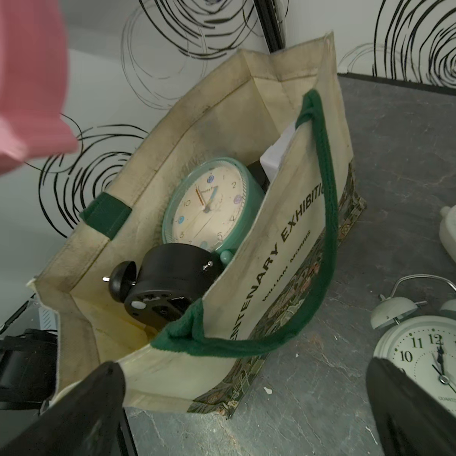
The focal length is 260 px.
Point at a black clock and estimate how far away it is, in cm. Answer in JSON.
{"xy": [172, 284], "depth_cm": 20.8}
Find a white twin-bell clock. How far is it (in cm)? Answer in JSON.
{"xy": [452, 371], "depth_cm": 23.0}
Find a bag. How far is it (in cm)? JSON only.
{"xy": [282, 221], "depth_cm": 20.1}
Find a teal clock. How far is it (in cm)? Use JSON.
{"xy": [211, 201], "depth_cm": 28.8}
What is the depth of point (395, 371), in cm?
8.5
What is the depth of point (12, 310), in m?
0.62
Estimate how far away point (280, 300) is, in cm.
27.3
